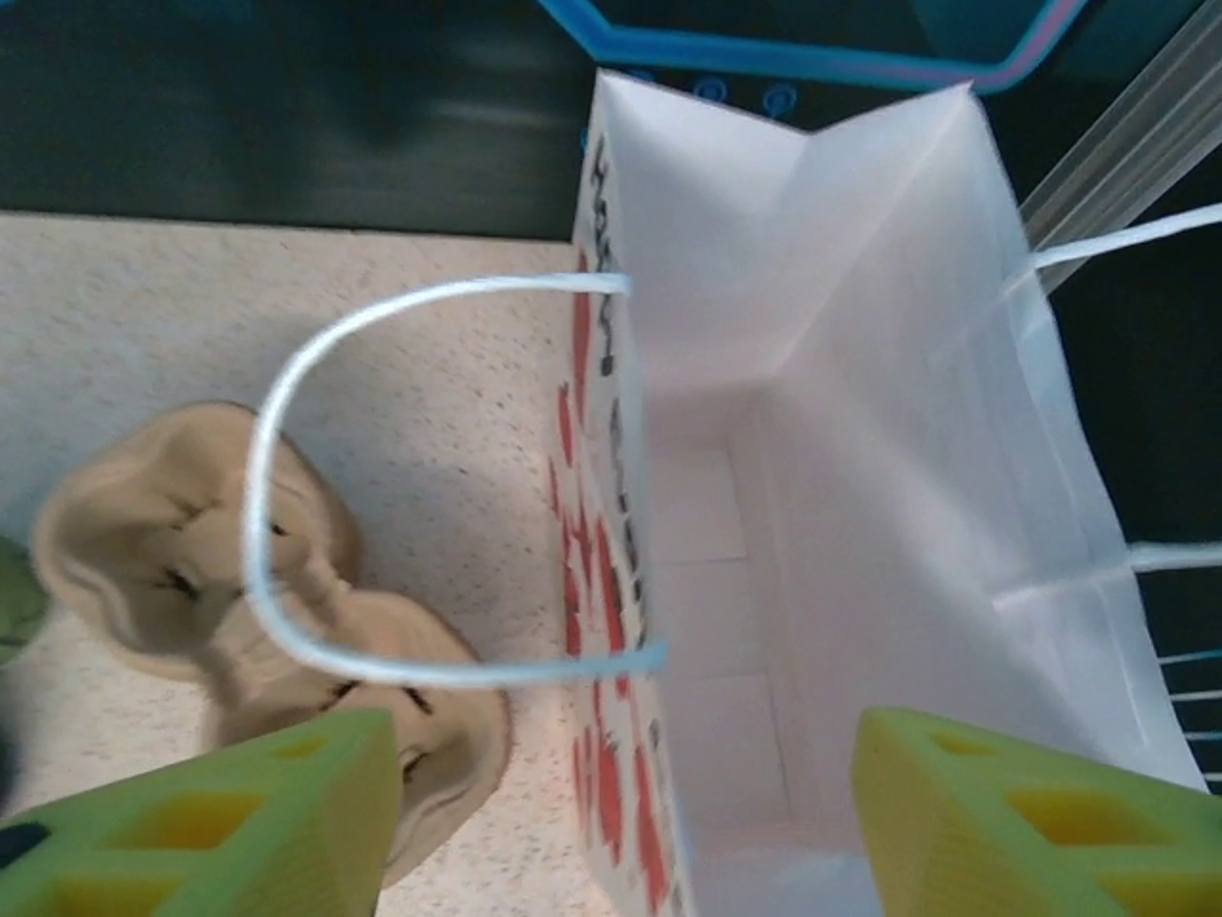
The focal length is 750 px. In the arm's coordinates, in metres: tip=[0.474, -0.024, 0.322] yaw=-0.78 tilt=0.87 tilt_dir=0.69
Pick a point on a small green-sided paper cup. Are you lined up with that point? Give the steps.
Small green-sided paper cup: at (23, 600)
Spot straight below the gripper: (550, 773)
Error right in the image ~ -0.246 m
Error up in the image ~ 0.073 m
Image right, in the arm's axes = (cos(yaw), sin(yaw)) = (cos(-0.78), sin(-0.78)) = (0.711, -0.703)
Image up, in the arm's axes = (-sin(yaw), cos(yaw)) = (0.703, 0.711)
Move = error right * image right + error up * image up = -0.246 * (0.711, -0.703) + 0.073 * (0.703, 0.711) = (-0.124, 0.225) m
Target = tip + move = (0.474, -0.024) + (-0.124, 0.225) = (0.350, 0.201) m
Distance to move = sqrt((-0.124)**2 + 0.225**2) = 0.257 m
Lined up (within 0.02 m)? 0.257 >= 0.02, so no
